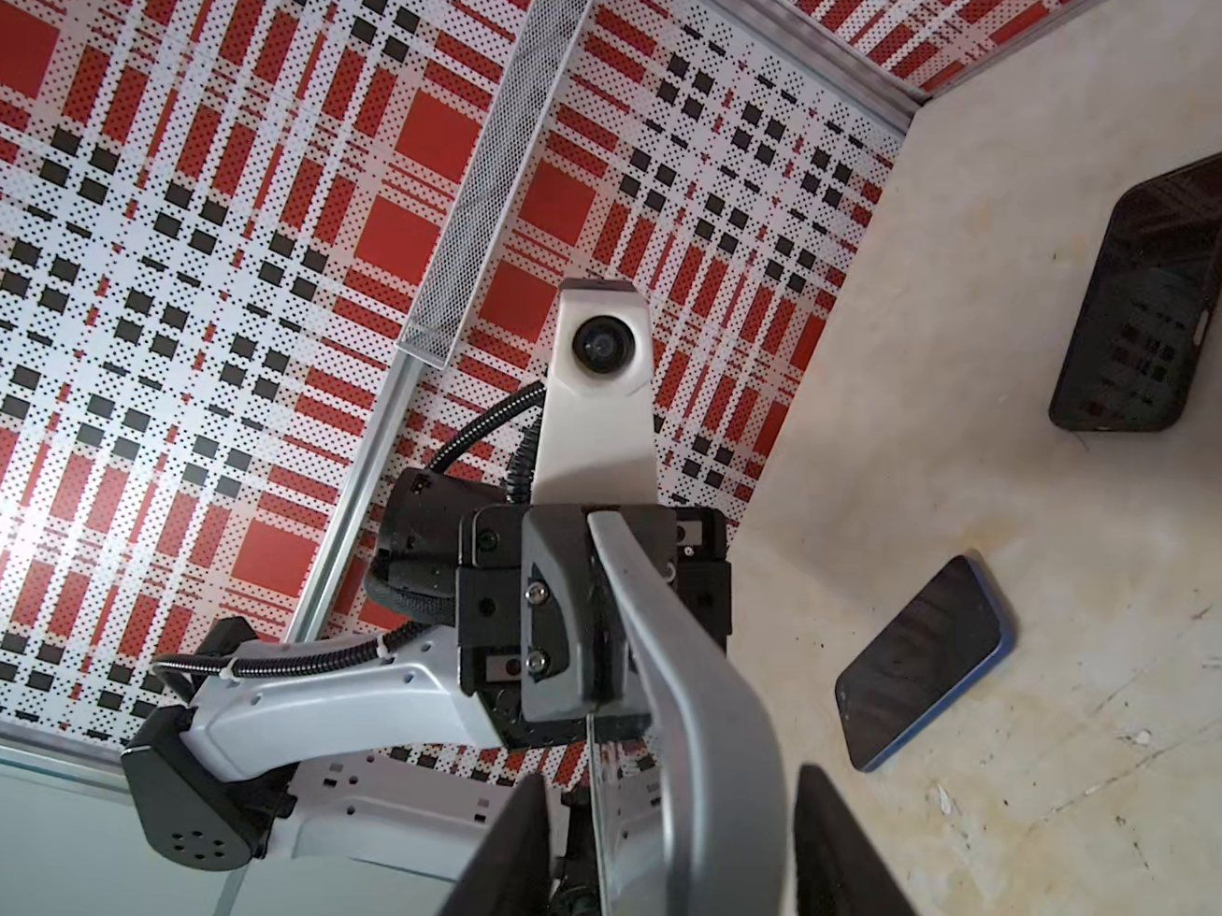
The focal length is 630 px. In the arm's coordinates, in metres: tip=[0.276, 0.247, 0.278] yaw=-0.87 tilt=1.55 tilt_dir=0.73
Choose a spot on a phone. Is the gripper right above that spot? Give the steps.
Phone: at (945, 638)
Spot straight below the gripper: right of the picture
Error right in the picture ≈ -0.083 m
Error up in the picture ≈ 0.235 m
Picture right, in the arm's axes = (cos(yaw), sin(yaw)) = (cos(-0.87), sin(-0.87)) = (0.645, -0.764)
Picture up, in the arm's axes = (-sin(yaw), cos(yaw)) = (0.764, 0.645)
Move = error right × picture right + error up × picture up = -0.083 × (0.645, -0.764) + 0.235 × (0.764, 0.645) = (0.126, 0.215) m
New position = tip + move = (0.276, 0.247) + (0.126, 0.215) = (0.402, 0.462) m
Length of the move = √(0.126² + 0.215²) = 0.249 m
Lined up (within 0.02 m)? 0.249 ≥ 0.02, so no
